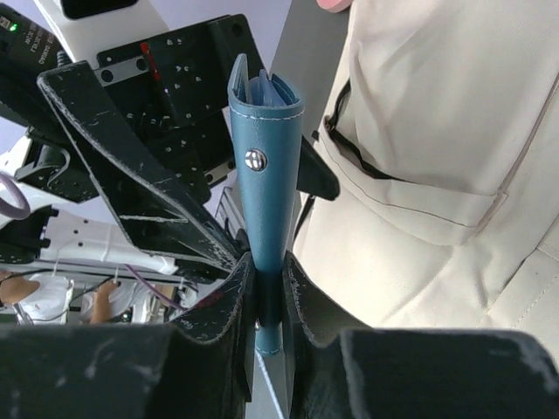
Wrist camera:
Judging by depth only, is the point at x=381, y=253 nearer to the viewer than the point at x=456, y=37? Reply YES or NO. NO
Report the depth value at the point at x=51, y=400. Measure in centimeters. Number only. 2.9
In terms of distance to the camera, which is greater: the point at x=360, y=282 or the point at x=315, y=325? point at x=360, y=282
